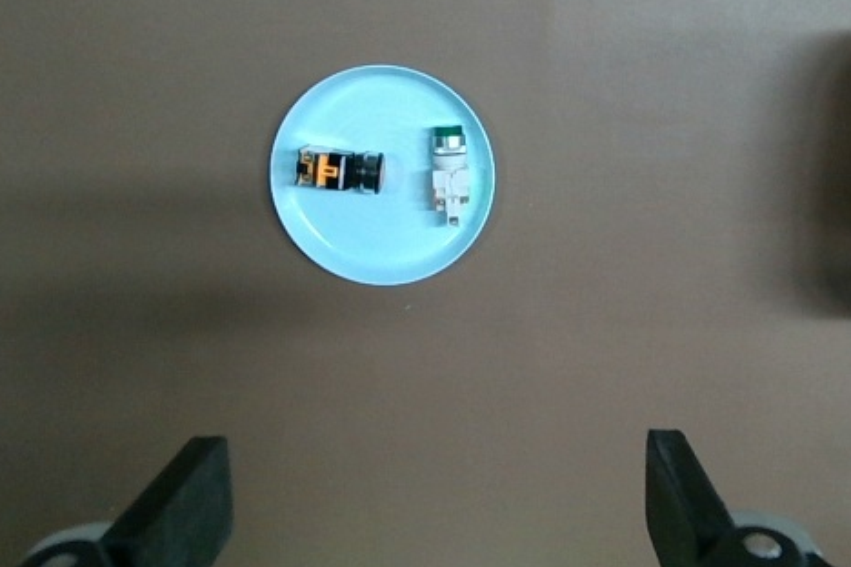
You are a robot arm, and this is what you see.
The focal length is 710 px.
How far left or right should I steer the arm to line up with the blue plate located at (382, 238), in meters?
It's 0.081 m left.
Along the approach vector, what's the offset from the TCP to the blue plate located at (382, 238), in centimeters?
Looks like 44.2 cm.
